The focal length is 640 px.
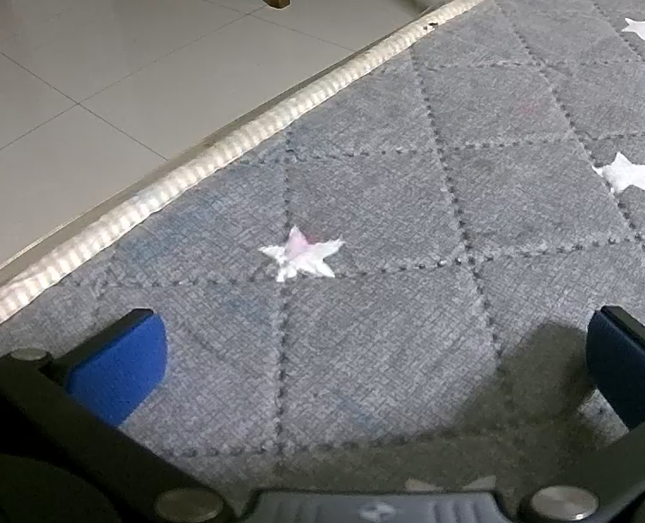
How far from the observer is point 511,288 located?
0.553 feet

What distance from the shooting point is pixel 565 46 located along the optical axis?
26.2 cm

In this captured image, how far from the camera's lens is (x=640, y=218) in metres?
0.18

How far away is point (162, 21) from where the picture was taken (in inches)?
70.43

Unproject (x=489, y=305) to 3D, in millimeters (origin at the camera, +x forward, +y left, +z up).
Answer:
(165, -44, -12)

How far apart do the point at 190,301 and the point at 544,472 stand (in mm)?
100

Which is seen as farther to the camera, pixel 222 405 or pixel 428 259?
pixel 428 259

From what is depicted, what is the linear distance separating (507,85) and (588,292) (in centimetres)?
10.8

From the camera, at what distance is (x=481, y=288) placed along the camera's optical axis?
16.9 centimetres

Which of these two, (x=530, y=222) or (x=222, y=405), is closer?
(x=222, y=405)

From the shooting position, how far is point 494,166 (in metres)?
0.20

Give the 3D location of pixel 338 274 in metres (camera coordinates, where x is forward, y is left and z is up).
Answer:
(0.176, -0.004, -0.004)

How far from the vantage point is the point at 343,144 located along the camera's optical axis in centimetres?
21.7

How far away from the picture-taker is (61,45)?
1729mm

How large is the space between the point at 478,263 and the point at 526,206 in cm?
3.0

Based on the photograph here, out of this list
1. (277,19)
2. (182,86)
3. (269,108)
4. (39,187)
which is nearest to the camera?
(269,108)

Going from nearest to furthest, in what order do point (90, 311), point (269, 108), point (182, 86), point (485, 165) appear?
point (90, 311)
point (485, 165)
point (269, 108)
point (182, 86)

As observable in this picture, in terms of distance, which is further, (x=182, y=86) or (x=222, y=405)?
(x=182, y=86)

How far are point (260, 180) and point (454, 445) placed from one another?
0.352ft

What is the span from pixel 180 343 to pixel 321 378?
38 millimetres

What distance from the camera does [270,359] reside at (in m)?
0.16

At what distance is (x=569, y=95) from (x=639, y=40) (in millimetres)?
72

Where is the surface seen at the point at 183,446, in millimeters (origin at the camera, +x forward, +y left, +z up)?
(142, 32, -43)
